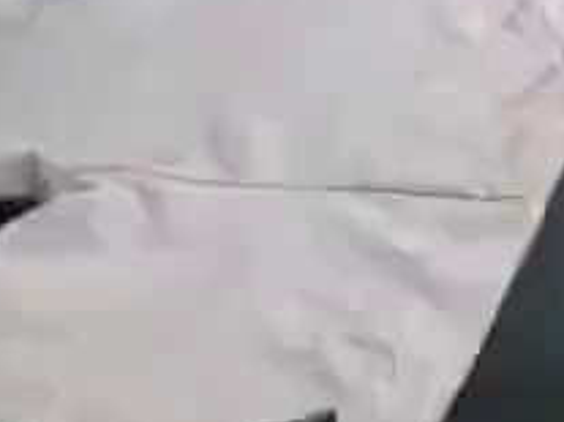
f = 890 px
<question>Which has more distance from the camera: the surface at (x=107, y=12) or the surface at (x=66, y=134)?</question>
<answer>The surface at (x=107, y=12)</answer>
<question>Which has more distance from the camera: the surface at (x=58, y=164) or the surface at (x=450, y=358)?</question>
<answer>The surface at (x=58, y=164)</answer>
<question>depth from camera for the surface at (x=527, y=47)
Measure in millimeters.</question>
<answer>Approximately 472 millimeters</answer>
